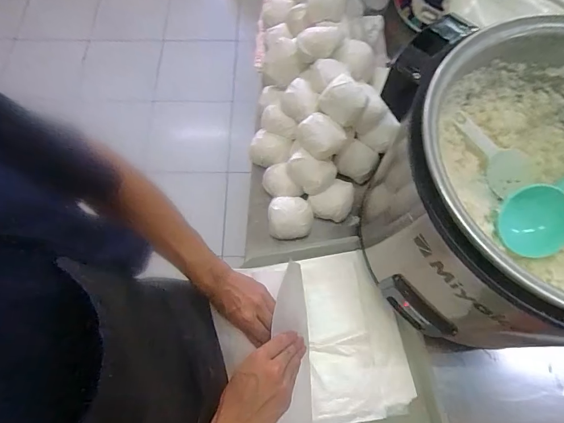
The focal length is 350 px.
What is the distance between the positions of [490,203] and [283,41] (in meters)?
0.472

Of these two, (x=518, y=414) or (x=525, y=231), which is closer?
(x=525, y=231)

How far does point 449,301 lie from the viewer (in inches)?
20.60

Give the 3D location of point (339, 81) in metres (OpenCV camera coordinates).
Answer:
(0.098, -0.221, 0.605)

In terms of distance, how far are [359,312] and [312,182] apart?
24.0cm

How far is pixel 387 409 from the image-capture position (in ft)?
1.767

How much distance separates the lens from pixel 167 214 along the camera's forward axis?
0.492 metres

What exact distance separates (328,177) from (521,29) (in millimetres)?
329

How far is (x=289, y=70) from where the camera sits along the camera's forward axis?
0.691m

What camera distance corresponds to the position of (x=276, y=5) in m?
0.830

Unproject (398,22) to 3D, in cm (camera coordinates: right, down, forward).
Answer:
(26.7, -43.2, 81.1)

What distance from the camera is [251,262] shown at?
2.072 ft

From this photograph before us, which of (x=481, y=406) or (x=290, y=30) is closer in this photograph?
(x=481, y=406)

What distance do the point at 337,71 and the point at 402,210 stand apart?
273 mm

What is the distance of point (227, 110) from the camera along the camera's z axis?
2.045 meters

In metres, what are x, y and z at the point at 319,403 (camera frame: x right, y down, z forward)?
(0.059, 0.298, 0.542)

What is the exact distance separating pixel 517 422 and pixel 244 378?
0.452m

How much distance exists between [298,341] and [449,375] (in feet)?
0.887

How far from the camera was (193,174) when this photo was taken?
196.8 cm

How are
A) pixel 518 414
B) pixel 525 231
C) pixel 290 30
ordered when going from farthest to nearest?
1. pixel 290 30
2. pixel 518 414
3. pixel 525 231

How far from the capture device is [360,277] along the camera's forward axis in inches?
24.72

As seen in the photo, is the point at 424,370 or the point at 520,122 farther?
the point at 424,370

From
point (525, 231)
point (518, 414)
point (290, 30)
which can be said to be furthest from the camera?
point (290, 30)
